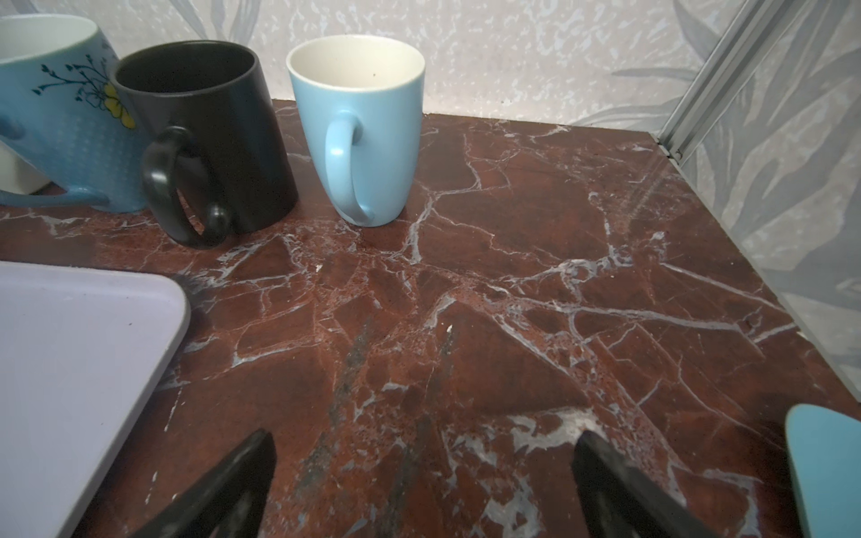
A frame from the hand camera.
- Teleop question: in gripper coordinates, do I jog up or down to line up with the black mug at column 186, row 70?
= up
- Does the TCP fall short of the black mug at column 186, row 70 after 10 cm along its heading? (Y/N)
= Y.
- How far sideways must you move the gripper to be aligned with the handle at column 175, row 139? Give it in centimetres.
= 13.2 to the left
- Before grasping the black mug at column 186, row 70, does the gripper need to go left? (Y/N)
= Y.
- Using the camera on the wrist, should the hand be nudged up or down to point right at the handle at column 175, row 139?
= up
